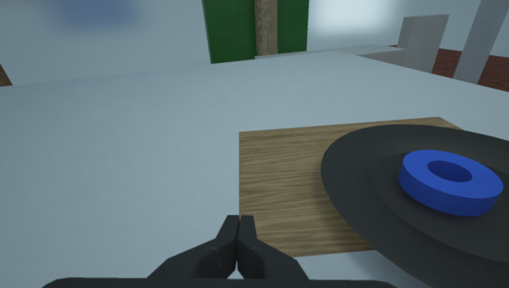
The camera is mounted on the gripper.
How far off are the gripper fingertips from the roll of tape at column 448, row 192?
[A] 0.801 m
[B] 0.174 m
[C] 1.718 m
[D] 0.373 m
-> [B] 0.174 m
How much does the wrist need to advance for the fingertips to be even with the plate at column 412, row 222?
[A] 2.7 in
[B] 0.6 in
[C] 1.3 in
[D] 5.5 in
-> [A] 2.7 in
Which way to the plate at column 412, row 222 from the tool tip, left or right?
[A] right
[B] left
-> [A] right
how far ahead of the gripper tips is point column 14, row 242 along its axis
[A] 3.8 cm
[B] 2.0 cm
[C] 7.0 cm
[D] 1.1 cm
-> [C] 7.0 cm
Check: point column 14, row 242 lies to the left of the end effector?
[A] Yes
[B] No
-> [A] Yes
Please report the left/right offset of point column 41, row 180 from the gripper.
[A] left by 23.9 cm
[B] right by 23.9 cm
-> [A] left by 23.9 cm
